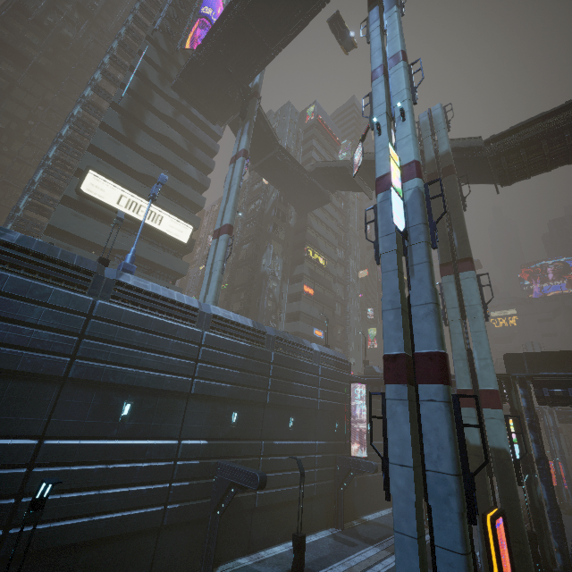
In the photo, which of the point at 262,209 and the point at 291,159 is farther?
the point at 262,209

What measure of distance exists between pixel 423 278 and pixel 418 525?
808 cm

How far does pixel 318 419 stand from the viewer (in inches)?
947

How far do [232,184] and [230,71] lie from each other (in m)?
14.0

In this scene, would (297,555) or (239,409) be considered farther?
(239,409)

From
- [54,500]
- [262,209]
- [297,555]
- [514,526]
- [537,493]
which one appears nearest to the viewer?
[54,500]

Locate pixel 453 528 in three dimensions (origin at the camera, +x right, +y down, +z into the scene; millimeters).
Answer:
(4692, 6794, 8008)

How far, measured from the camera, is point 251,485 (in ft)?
46.5

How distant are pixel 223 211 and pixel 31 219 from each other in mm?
21300

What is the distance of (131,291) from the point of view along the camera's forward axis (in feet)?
50.5

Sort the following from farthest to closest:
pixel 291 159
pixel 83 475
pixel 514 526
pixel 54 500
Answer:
1. pixel 291 159
2. pixel 514 526
3. pixel 83 475
4. pixel 54 500

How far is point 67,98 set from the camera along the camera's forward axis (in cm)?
5131

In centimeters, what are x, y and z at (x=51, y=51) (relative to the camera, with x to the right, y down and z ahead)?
(-4189, -4189, 5106)

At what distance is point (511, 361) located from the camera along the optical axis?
27.1 meters

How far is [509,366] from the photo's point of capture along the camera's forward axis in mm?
27000

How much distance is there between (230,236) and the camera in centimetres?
2442

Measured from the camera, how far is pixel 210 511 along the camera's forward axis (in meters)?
15.4

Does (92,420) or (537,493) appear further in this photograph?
(537,493)

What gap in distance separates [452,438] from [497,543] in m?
5.91

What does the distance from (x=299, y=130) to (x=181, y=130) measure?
2991 centimetres

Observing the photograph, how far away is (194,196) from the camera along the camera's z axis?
1319 inches

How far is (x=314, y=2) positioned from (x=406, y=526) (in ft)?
120

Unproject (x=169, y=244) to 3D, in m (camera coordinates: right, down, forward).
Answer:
(-12.55, -4.47, 30.78)
